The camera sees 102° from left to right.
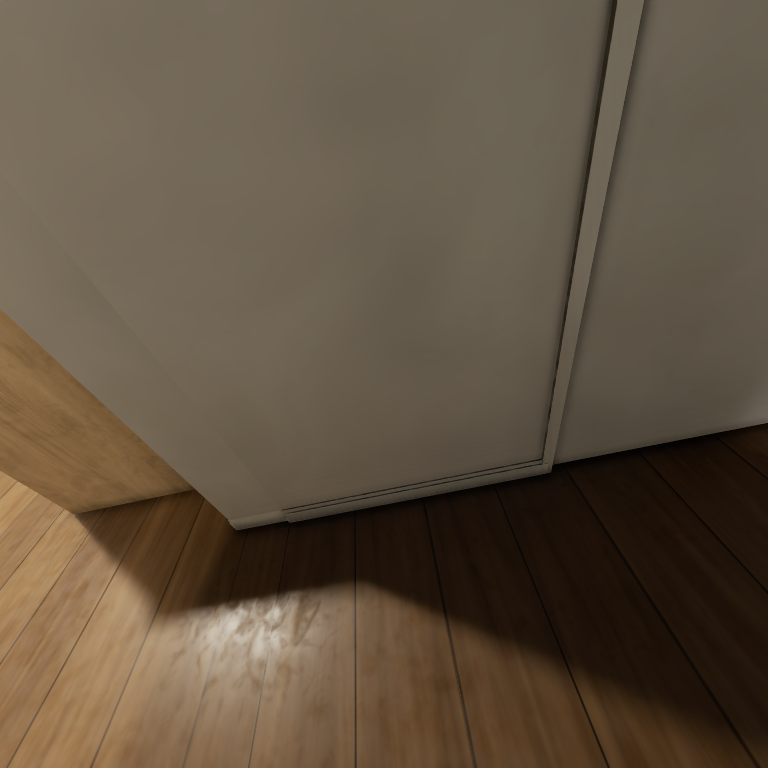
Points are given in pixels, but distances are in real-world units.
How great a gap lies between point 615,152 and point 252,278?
1.333 ft

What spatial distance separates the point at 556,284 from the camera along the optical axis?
392mm

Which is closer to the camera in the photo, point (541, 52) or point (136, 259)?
point (541, 52)

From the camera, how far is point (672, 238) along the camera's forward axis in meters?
0.371

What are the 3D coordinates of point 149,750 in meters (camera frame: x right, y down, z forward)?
(-0.341, 0.534, 0.450)

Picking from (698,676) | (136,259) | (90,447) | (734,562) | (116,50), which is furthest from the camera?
(90,447)

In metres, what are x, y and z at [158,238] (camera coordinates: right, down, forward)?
(-0.238, -0.154, 0.326)

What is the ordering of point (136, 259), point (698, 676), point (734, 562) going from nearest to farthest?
point (136, 259), point (698, 676), point (734, 562)

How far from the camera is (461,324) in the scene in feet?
1.368

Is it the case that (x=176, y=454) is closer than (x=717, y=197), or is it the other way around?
(x=717, y=197)

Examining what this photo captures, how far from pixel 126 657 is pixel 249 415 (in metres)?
0.504

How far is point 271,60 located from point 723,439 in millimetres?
926

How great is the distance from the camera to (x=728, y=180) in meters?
0.337

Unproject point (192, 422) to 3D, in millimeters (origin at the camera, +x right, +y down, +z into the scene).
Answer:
(-303, 61, 488)

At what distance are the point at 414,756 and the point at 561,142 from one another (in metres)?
0.726

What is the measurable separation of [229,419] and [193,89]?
0.391m

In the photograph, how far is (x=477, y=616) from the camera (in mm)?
485

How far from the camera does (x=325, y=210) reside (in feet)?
1.057

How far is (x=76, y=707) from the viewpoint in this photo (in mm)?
509

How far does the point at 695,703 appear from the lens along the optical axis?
0.375 metres

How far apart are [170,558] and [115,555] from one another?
6.23 inches

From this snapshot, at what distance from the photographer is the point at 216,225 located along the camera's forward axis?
32.3 cm

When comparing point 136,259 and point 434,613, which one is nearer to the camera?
point 136,259
